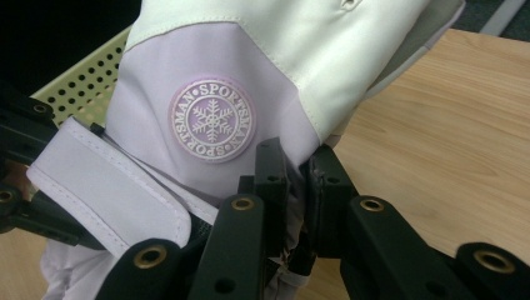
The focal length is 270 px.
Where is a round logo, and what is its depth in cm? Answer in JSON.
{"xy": [213, 111], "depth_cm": 9.3}
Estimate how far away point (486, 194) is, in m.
0.227
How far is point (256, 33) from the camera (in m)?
0.089
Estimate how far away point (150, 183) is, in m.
0.097
